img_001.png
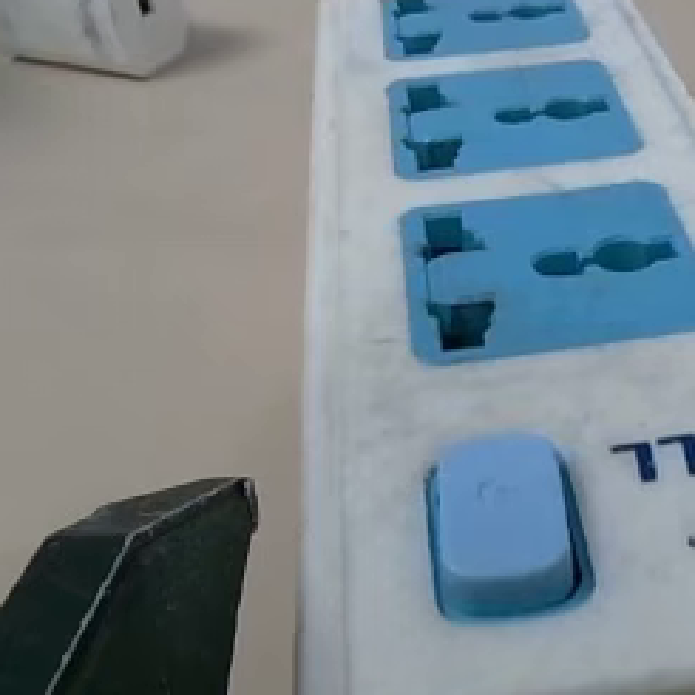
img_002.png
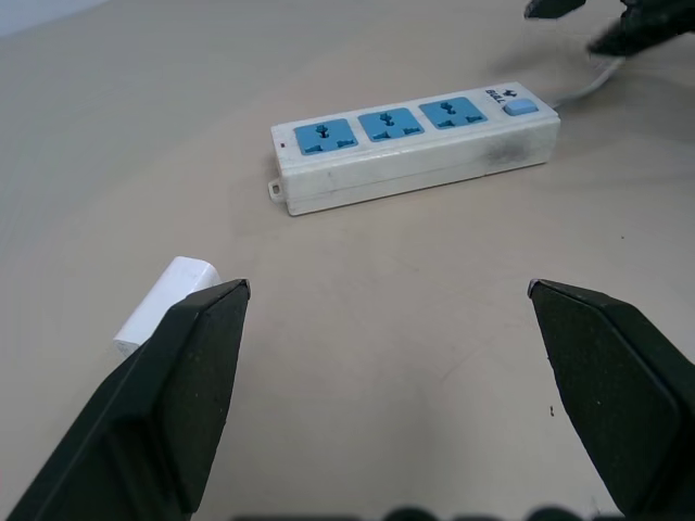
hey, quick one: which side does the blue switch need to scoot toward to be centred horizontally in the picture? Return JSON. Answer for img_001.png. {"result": "left"}
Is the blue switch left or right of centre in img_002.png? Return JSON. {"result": "right"}
